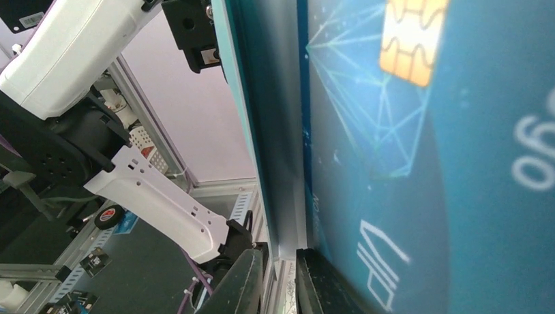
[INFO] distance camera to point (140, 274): 62.9 centimetres
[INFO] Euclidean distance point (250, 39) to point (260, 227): 60.2 centimetres
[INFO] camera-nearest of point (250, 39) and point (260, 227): point (250, 39)
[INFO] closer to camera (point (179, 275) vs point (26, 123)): point (26, 123)
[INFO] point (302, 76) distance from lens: 7.5 centimetres
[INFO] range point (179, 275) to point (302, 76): 62.1 centimetres
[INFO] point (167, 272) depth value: 61.2 centimetres
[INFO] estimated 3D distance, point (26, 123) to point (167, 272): 42.7 centimetres
